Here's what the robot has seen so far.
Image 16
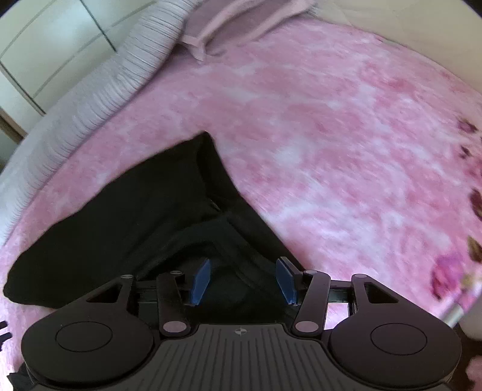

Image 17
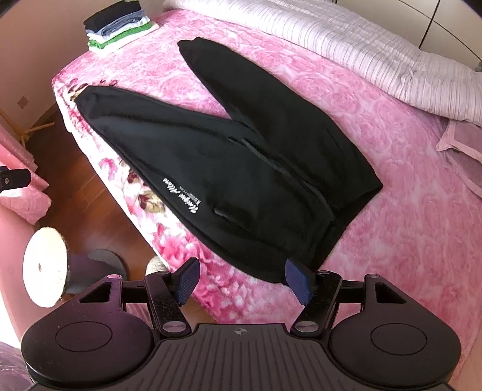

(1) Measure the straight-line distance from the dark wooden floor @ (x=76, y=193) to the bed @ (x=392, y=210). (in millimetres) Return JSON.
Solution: {"value_mm": 1616}
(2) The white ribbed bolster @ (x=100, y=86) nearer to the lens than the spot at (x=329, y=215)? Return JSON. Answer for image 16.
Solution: {"value": false}
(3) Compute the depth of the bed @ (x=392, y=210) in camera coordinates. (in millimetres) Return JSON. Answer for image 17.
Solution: {"value_mm": 438}
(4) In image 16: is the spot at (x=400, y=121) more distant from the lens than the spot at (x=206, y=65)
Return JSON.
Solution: {"value": false}
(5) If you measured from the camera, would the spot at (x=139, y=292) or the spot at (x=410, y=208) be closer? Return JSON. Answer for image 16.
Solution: {"value": "spot at (x=139, y=292)"}
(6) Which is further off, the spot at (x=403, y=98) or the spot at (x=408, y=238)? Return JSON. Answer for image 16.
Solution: {"value": "spot at (x=403, y=98)"}
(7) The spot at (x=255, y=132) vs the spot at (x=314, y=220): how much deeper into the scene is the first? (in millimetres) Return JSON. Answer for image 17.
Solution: {"value_mm": 66}
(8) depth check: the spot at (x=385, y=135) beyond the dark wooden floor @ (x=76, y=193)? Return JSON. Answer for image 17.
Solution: {"value": false}
